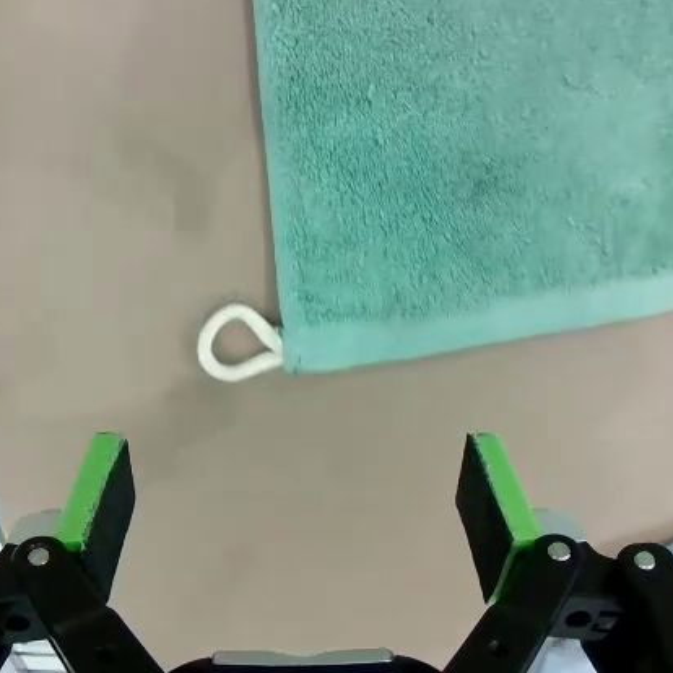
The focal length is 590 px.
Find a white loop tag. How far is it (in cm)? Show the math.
Position in the image: (269, 360)
Edges: (197, 355), (277, 328)
Apparent size = √((277 − 197)² + (355 − 328)²) = 84 px
Physical size ≈ 3.0 cm
Distance from the camera = focal length × physical size ÷ apparent size = 590 × 3.0 ÷ 84 = 21.1 cm
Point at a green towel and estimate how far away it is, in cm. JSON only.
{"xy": [529, 95], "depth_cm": 19.0}
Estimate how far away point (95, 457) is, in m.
0.129
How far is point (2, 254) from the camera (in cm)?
18.8
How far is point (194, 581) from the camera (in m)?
0.244
